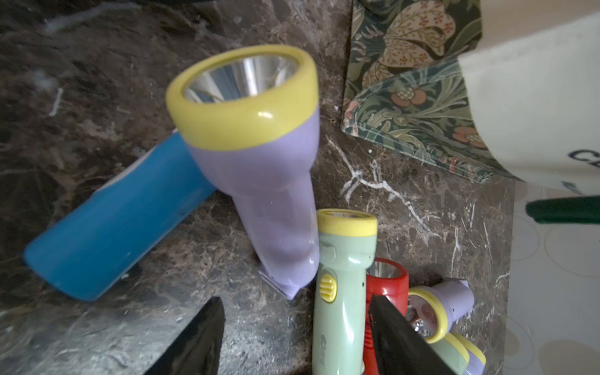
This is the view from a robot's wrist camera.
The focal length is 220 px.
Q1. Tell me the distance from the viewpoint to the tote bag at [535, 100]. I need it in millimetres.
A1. 122 millimetres.

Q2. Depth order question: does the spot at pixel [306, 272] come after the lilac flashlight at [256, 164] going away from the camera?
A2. Yes.

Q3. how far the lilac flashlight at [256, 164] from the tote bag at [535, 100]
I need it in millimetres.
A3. 157 millimetres.

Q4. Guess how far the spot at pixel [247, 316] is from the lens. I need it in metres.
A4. 0.145 metres.

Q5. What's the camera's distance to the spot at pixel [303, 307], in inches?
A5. 6.7 inches.

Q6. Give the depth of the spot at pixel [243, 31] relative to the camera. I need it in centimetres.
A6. 14.1 centimetres.

